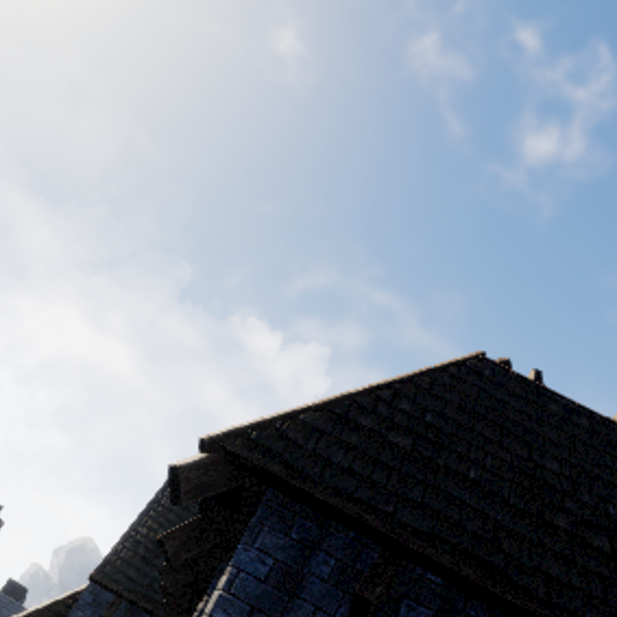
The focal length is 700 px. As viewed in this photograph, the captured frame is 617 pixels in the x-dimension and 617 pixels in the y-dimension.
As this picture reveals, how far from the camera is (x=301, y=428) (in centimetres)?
632

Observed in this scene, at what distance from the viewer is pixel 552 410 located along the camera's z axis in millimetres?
8399

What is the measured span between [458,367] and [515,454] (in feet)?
4.79

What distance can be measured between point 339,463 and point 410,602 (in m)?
1.18

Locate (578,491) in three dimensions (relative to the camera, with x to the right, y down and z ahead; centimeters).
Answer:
(273, 180, 709)

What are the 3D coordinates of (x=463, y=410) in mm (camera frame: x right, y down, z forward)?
(1702, 1077, 7612)

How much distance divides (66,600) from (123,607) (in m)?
1.45

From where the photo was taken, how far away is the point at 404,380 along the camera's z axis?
763 centimetres

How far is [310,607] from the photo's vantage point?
5563 millimetres

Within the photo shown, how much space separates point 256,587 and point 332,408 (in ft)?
5.47

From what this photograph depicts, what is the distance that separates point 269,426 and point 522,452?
2.82 meters

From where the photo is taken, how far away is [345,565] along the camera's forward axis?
18.8ft

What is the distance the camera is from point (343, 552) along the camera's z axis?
5.78 metres

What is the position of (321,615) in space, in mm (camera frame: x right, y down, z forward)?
(133, 2257, 5546)

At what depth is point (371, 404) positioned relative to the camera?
23.0 feet

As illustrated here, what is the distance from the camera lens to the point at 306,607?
5.56 m

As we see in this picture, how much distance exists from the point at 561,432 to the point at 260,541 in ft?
12.8

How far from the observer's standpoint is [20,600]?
4618 centimetres
